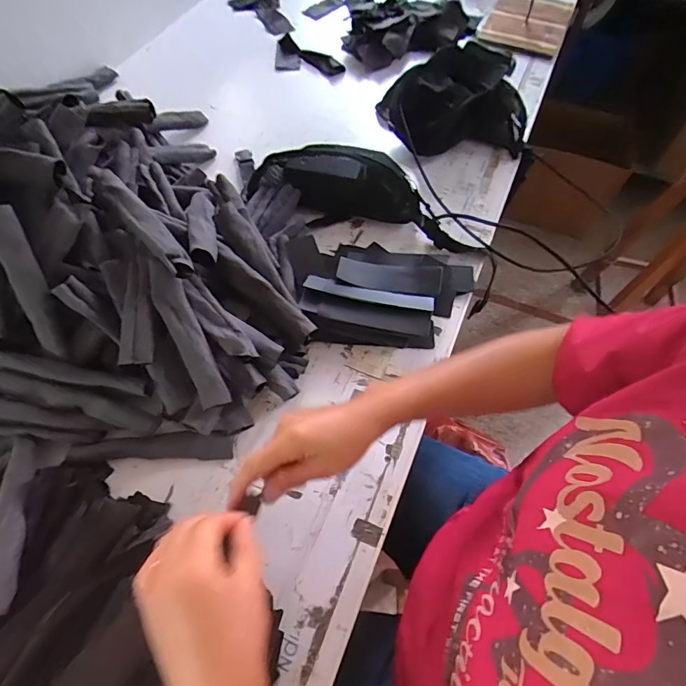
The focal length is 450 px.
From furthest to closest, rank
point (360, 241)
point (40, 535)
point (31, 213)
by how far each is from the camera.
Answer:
point (360, 241) > point (31, 213) > point (40, 535)

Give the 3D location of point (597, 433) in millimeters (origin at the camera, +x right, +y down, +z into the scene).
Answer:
(183, 65, 323)

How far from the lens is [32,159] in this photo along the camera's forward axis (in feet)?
1.596

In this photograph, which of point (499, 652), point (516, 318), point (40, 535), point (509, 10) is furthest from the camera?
point (516, 318)

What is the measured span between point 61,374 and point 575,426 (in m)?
0.529

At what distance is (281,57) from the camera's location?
0.986 metres

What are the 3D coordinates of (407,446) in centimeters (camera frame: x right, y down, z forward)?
(8.0, 12.8, 55.7)

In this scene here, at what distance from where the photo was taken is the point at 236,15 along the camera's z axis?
3.504 ft

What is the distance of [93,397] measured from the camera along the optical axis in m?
0.515

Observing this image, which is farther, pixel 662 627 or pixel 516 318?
pixel 516 318

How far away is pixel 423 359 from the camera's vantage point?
24.71 inches

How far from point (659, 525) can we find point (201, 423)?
1.410 feet

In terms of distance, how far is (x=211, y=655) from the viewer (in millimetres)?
276

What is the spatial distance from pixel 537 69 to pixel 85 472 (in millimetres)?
1178

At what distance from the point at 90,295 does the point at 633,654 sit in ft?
1.806

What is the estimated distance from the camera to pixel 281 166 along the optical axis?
0.755 m

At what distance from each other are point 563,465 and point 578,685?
13.5cm

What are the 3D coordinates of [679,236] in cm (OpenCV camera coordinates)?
(107.7, -33.9, 143.8)

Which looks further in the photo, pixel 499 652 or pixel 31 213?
pixel 31 213

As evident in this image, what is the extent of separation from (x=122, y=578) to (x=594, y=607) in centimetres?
41.3

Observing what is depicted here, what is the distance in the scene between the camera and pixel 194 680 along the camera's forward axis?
0.881 feet

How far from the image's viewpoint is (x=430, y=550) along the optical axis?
525mm
